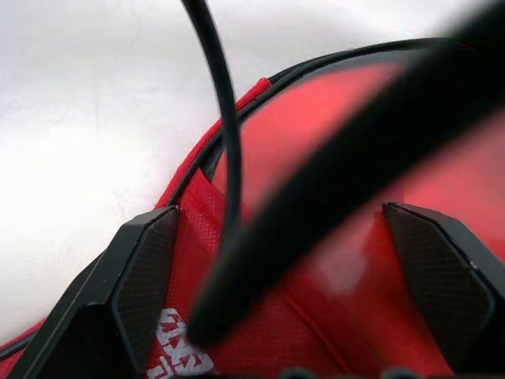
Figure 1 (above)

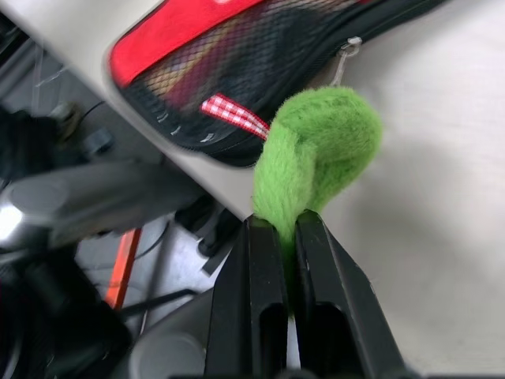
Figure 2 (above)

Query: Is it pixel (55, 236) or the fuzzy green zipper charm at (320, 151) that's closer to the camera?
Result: The fuzzy green zipper charm at (320, 151)
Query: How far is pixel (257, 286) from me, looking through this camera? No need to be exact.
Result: 0.06 m
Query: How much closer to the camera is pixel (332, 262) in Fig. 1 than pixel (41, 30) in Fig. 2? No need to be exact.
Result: 0.16 m
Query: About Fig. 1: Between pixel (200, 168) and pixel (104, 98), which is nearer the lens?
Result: Pixel (200, 168)
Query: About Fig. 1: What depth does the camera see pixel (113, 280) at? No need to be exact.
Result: 0.06 m
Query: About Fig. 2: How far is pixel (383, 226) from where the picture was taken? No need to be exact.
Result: 0.16 m
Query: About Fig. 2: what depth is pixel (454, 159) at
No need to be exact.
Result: 0.15 m
